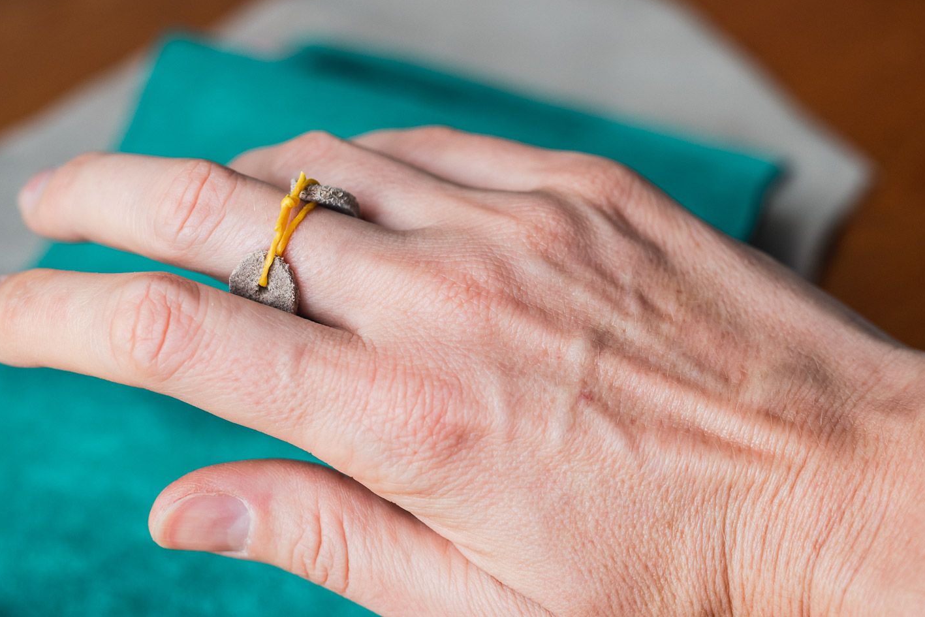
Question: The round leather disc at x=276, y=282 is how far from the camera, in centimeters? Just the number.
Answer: 22

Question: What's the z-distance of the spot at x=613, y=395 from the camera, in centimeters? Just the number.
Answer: 21

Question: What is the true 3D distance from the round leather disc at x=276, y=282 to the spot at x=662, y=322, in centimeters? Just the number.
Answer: 7

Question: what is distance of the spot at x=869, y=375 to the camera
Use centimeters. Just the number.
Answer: 22

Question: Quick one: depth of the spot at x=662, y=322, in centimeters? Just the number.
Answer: 22

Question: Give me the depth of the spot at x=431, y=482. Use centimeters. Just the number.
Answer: 20

